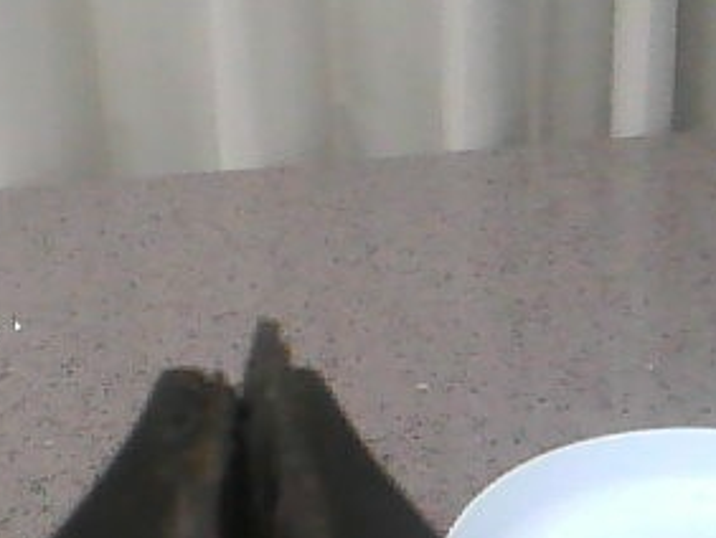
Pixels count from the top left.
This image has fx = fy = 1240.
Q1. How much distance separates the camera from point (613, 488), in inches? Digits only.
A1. 17.8

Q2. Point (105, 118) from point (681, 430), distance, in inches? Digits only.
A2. 17.2

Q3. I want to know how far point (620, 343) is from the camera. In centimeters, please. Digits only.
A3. 55.2

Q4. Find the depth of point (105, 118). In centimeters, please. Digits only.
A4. 76.6

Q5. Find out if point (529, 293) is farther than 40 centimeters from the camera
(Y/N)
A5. Y

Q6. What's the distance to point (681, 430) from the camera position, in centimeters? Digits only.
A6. 46.0

